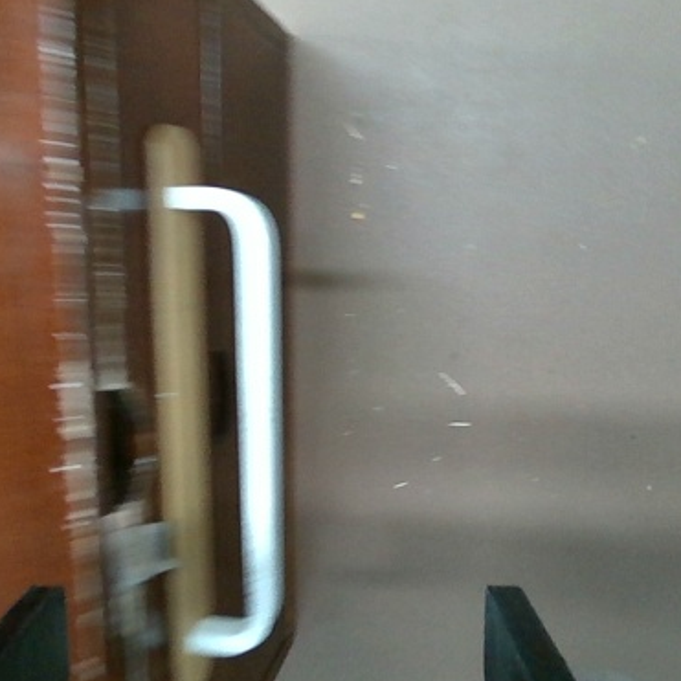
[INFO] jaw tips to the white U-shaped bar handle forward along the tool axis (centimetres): 8.0
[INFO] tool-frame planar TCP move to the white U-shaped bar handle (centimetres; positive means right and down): [-2.6, +4.8]
